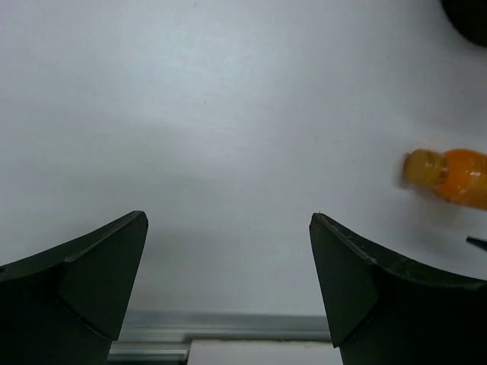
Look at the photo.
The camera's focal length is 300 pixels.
> Given the gripper's current pointing direction, how far ahead of the fingertips is the stubby orange bottle at (453,174)?
Roughly 126 millimeters.
> The stubby orange bottle at (453,174) sits on which side of the fingers, left or right?
Right.
